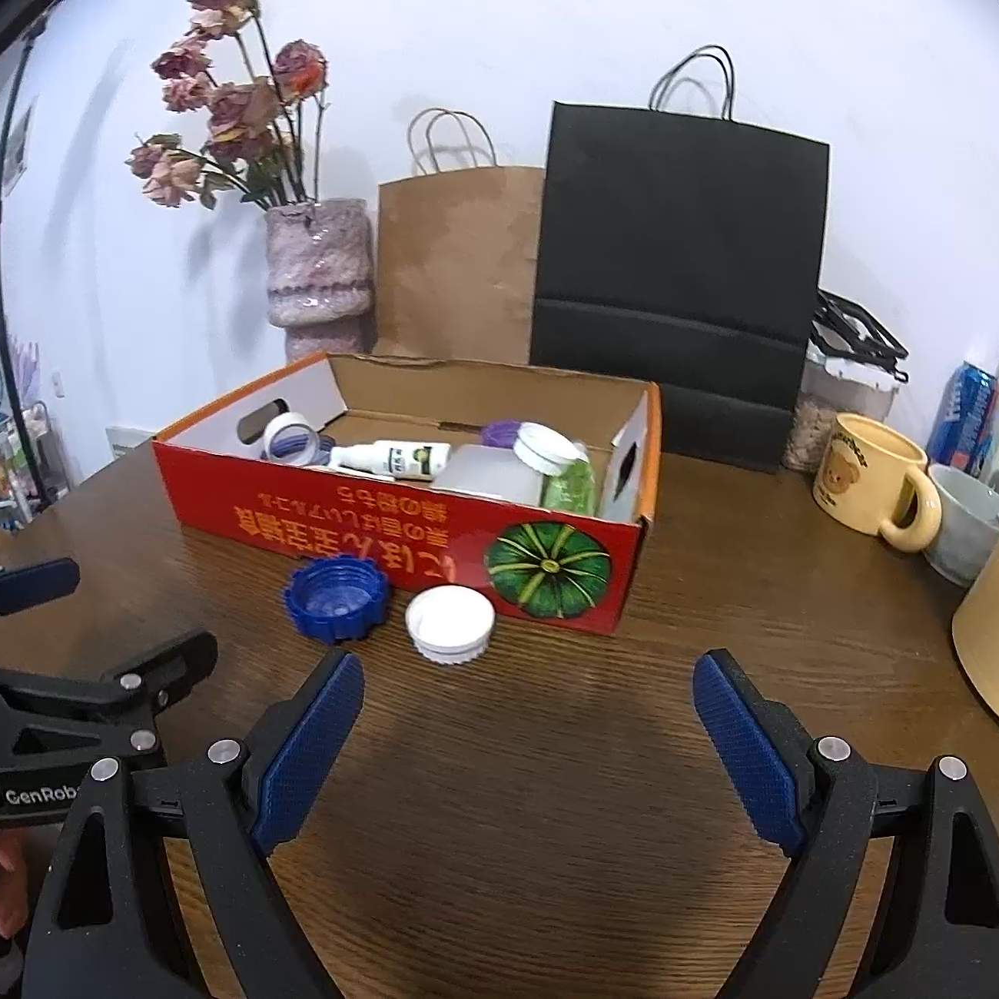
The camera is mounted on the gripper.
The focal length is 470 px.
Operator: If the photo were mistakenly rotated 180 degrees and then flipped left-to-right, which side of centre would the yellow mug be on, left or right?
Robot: right
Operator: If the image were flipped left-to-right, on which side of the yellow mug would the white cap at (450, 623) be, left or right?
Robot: right
